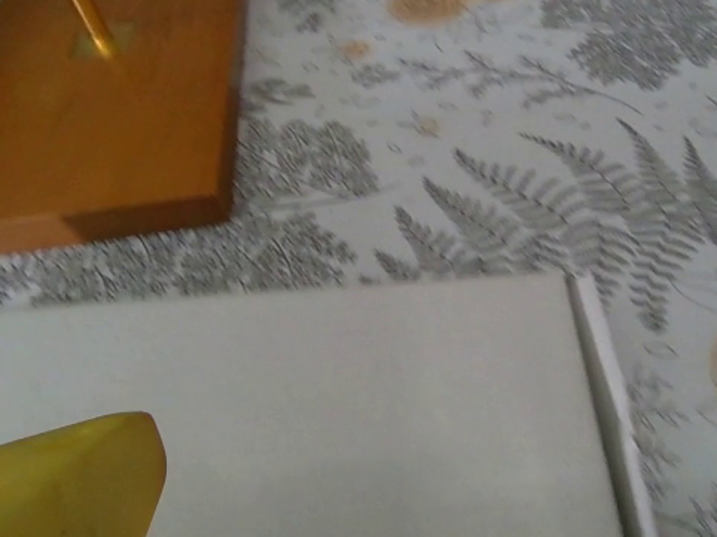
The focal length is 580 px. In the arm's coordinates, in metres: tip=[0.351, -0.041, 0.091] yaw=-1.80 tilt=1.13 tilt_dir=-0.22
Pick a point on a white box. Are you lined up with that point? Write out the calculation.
White box: pixel (402, 430)
Spot straight below the gripper: (455, 510)
Offset right in the image ≈ -0.012 m
Offset up in the image ≈ 0.018 m
Image right, in the arm's axes = (cos(yaw), sin(yaw)) = (cos(-1.80), sin(-1.80)) = (-0.227, -0.974)
Image up, in the arm's axes = (-sin(yaw), cos(yaw)) = (0.974, -0.227)
Move = offset right × image right + offset up × image up = -0.012 × (-0.227, -0.974) + 0.018 × (0.974, -0.227) = (0.020, 0.008) m
Goal = tip + move = (0.351, -0.041) + (0.020, 0.008) = (0.371, -0.033) m
Distance to move = √(0.020² + 0.008²) = 0.022 m
Lined up (within 0.02 m)? 0.022 ≥ 0.02, so no
